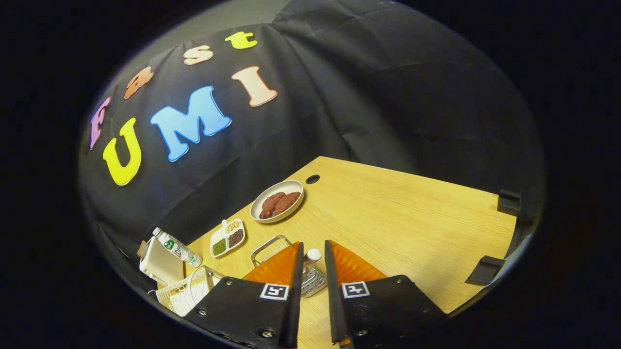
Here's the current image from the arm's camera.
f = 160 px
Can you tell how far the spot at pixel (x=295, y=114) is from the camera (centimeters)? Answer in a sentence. The depth is 79.4 cm.
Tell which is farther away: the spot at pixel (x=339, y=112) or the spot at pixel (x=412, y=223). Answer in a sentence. The spot at pixel (x=339, y=112) is the farther one.
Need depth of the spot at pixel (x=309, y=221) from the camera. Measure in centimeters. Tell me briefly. Estimated at 36.7 cm.
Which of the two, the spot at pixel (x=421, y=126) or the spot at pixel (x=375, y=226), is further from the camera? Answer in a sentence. The spot at pixel (x=421, y=126) is further.
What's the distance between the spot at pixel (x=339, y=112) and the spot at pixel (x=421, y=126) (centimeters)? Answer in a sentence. That's roughly 44.7 cm.
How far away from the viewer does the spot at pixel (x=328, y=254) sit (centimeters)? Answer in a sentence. It's 11.4 cm away.
